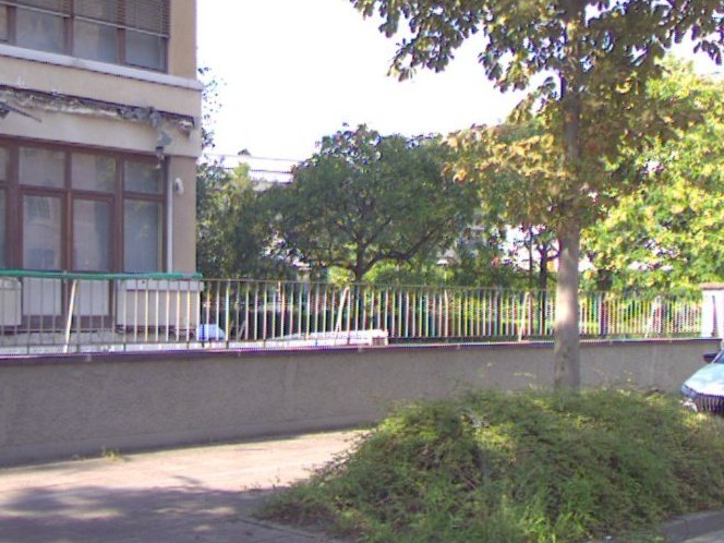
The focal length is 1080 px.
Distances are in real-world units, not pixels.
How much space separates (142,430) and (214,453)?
785 millimetres

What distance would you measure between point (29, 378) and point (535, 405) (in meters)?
4.47

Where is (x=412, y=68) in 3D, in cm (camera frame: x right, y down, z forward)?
(45, -192, 1095)

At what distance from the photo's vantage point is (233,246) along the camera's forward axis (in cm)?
3867

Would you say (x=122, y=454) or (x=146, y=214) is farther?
(x=146, y=214)

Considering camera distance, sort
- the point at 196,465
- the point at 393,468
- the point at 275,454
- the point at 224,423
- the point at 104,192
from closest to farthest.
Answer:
the point at 393,468 → the point at 196,465 → the point at 275,454 → the point at 224,423 → the point at 104,192

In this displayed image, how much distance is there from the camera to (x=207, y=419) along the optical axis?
11.3m

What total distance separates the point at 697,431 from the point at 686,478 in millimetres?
539

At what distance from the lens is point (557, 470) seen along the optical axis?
7742 millimetres

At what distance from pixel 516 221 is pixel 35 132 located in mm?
13246

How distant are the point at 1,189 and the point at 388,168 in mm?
19285

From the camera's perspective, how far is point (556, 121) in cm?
959

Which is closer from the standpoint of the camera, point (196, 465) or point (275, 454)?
point (196, 465)

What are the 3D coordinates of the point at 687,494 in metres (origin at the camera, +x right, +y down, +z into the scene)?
(2.38, 1.62, 8.70)

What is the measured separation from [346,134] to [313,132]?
1.69 metres

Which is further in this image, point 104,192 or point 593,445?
point 104,192

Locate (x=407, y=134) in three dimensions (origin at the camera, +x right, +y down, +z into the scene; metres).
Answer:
(1.47, -4.76, 40.17)

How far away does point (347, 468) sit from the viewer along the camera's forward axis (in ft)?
26.6

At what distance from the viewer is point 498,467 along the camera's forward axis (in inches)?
305

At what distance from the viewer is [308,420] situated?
1250 cm

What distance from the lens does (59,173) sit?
2106 centimetres

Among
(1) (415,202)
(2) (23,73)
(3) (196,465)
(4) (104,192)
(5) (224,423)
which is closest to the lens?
(3) (196,465)

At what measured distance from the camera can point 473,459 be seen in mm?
7730
